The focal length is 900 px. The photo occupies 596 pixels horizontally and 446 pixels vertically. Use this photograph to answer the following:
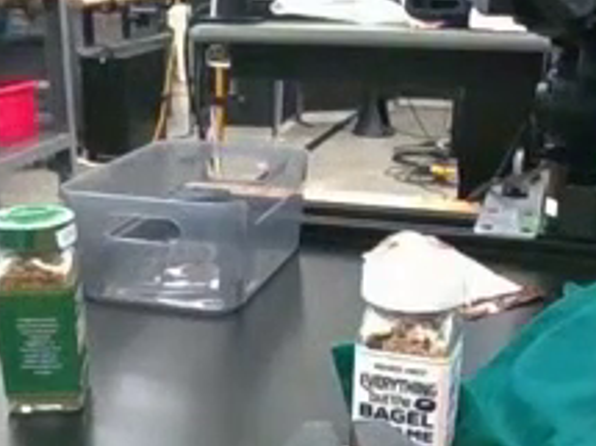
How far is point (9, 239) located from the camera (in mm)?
453

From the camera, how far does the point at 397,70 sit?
110.8cm

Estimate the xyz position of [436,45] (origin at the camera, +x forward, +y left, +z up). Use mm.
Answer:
(1076, -160, 205)

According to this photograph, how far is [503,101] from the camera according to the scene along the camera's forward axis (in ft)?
3.511

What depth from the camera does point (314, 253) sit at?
2.488 feet

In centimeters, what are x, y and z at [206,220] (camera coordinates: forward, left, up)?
(60.0, 6.1, 0.1)

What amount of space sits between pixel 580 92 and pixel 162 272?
0.338 meters

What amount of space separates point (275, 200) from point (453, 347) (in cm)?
30.8

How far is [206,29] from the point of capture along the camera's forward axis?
117.8 centimetres

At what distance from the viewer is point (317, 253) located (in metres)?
0.758

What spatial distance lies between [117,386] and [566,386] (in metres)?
0.249

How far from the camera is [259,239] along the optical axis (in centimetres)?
65.1

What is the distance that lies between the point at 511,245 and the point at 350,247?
0.433ft

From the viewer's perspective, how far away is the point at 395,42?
1095 mm

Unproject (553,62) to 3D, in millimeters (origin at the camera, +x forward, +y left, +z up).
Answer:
(711, -195, 122)

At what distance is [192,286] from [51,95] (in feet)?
10.577

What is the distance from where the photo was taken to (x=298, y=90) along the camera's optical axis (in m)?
1.226
